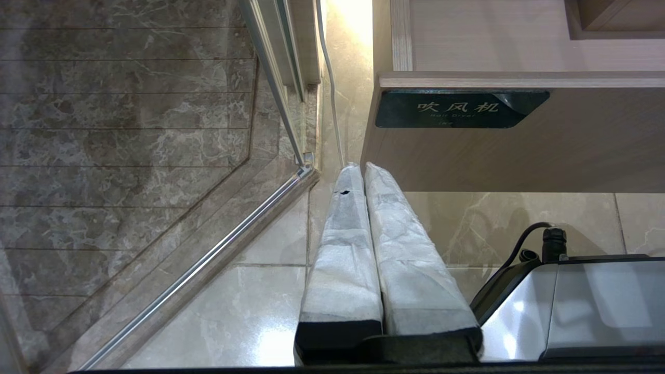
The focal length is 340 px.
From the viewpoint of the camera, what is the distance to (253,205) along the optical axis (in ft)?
1.859

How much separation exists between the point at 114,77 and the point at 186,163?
0.238 meters

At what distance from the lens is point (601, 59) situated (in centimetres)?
39.3

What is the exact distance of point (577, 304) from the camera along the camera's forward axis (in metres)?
0.347

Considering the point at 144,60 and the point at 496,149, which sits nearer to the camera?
the point at 496,149

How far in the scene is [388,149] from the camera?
25.8cm

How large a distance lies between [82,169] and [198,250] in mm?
265

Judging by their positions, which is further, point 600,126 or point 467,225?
point 467,225

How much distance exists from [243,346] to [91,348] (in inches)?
8.89

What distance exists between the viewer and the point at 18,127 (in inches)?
24.34

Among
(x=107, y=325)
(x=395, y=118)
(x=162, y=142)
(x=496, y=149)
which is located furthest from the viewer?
(x=162, y=142)

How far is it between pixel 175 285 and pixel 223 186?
17.7 cm

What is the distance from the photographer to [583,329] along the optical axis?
342mm

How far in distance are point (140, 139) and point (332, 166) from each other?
0.351 metres

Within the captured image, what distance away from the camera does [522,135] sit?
241 mm

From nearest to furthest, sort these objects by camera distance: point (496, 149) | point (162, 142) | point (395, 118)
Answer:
point (395, 118)
point (496, 149)
point (162, 142)

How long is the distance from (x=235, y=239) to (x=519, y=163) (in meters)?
0.423

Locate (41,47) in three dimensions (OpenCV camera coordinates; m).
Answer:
(-0.570, -0.283, 0.665)

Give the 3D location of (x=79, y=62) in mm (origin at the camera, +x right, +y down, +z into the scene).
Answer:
(-489, -250, 655)

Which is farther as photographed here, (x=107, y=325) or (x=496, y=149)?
(x=107, y=325)

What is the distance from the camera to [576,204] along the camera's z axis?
585 mm

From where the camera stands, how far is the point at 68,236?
565 millimetres

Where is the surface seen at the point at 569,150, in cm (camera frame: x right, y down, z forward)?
(19.1, -3.2, 26.8)
